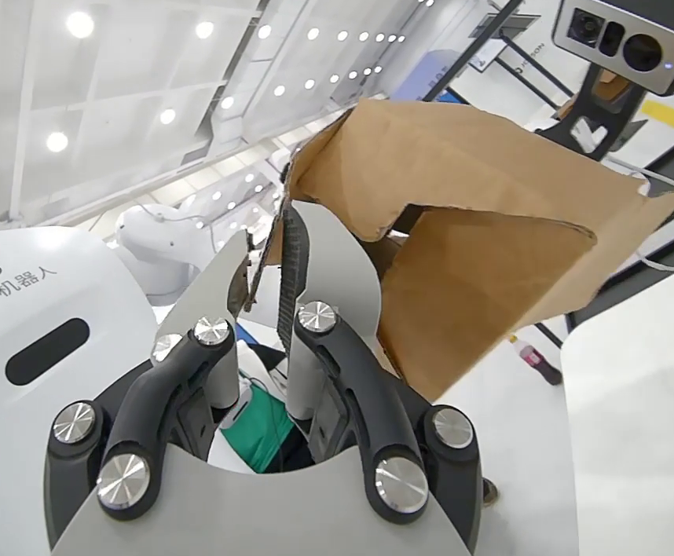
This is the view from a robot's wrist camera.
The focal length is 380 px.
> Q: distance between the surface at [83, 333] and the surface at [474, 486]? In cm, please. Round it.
around 32 cm
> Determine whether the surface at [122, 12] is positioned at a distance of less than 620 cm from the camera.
yep
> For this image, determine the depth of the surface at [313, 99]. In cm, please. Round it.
around 632 cm
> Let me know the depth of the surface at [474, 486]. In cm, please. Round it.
around 7 cm
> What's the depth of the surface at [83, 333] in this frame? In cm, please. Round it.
around 29 cm
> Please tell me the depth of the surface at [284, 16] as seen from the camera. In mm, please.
around 4414 mm
